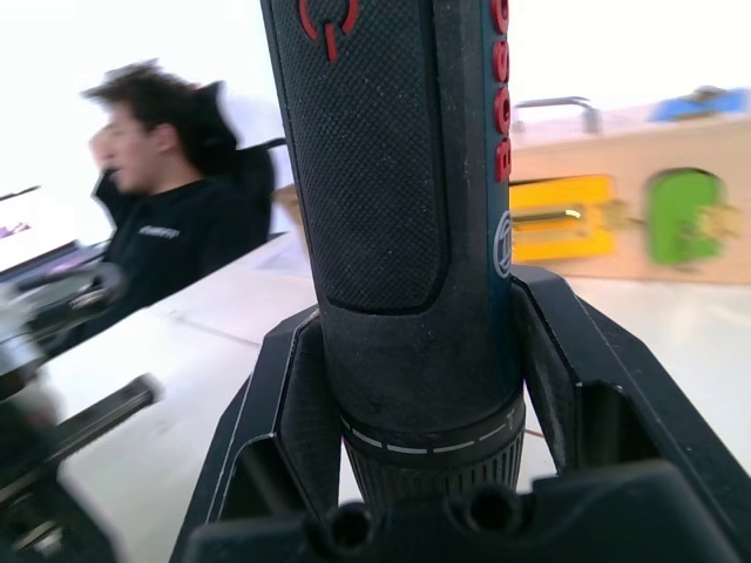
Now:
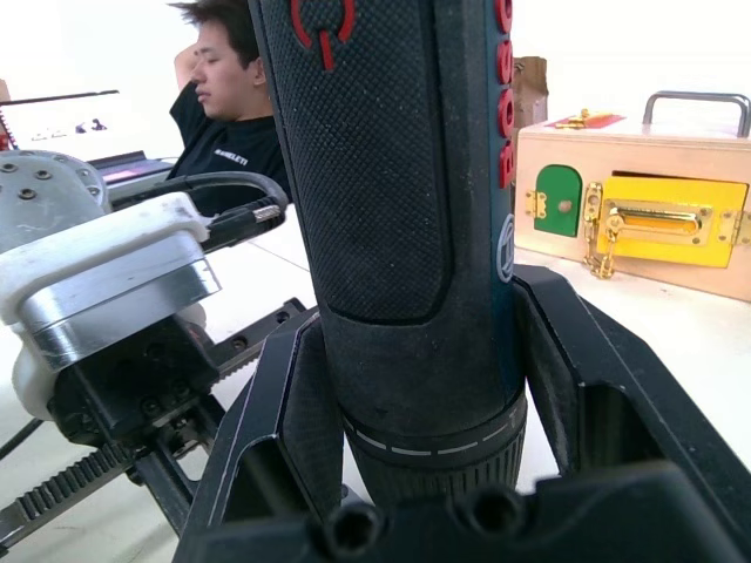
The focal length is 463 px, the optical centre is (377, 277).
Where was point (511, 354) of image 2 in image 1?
on the gripper
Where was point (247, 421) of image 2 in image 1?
on the gripper
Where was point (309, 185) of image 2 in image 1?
on the gripper
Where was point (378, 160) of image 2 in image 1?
on the gripper
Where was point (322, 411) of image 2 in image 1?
on the gripper
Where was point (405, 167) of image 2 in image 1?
on the gripper
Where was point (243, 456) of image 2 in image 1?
on the gripper
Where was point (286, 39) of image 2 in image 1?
on the gripper
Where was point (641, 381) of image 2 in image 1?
on the gripper
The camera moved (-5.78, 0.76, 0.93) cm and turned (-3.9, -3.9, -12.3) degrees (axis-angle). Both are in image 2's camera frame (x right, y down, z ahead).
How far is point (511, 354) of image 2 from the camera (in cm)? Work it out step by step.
Match in image 1: it moves with the camera, so can't triangulate
Estimated depth ≈ 7.9 cm
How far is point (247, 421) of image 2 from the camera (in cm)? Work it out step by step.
Match in image 1: it moves with the camera, so can't triangulate
Estimated depth ≈ 6.5 cm
